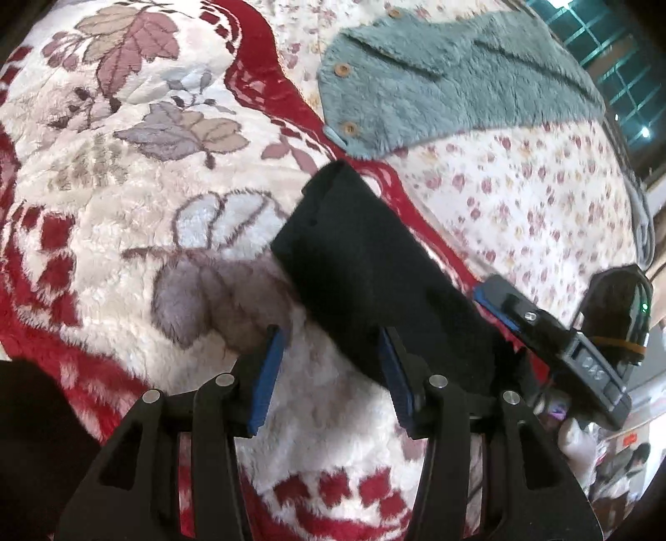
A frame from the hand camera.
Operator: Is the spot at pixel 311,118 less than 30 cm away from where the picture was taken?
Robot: no
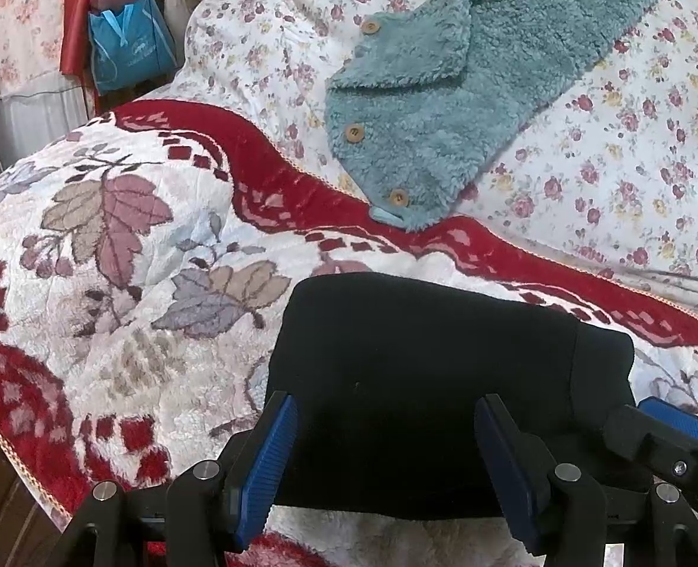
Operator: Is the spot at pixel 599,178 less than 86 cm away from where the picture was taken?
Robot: yes
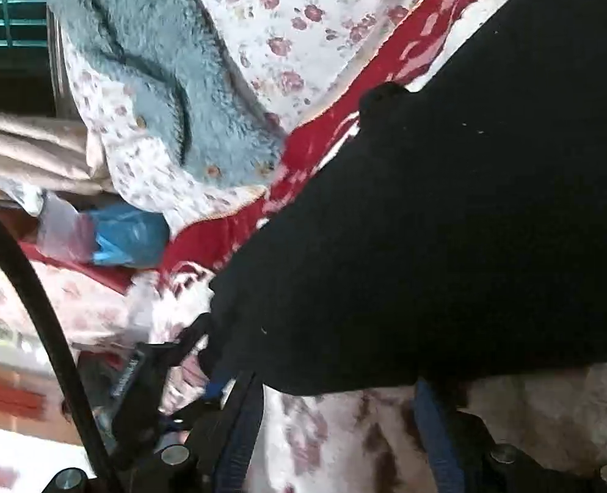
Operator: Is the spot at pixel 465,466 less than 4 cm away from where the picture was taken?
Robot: no
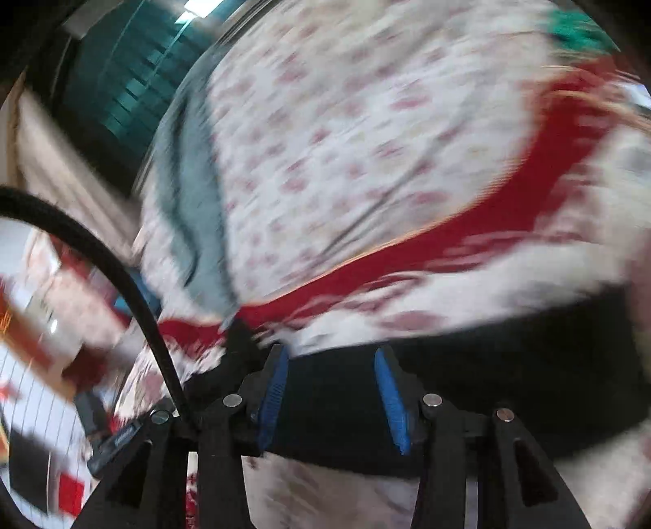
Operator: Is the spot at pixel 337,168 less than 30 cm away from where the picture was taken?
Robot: no
